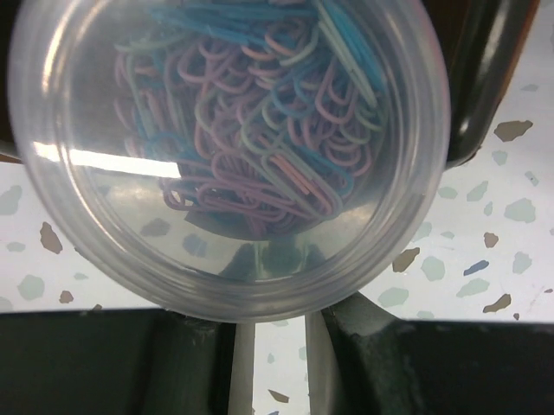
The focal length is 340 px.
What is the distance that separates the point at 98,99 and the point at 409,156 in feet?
0.182

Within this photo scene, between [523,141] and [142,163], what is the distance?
0.661ft

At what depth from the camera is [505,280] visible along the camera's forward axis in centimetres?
21.5

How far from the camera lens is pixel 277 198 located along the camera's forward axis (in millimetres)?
63

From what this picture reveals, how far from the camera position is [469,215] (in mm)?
200

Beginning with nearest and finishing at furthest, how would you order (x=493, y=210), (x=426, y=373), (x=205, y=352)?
(x=426, y=373) < (x=205, y=352) < (x=493, y=210)

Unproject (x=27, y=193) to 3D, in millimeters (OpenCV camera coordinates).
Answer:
(-149, -11, 196)

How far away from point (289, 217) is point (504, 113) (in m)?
0.172

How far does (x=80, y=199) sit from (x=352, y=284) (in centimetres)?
5.4

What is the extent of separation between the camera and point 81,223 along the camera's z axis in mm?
61

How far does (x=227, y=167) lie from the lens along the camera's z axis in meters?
0.062

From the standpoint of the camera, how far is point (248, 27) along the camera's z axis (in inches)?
2.23

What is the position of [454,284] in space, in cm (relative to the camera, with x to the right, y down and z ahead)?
(10.9, 4.6, 21.6)

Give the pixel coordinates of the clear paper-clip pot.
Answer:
[229,156]

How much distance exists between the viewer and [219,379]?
0.207 ft

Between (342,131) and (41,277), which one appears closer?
(342,131)

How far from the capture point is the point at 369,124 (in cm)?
6.1

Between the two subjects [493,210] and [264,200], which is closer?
[264,200]
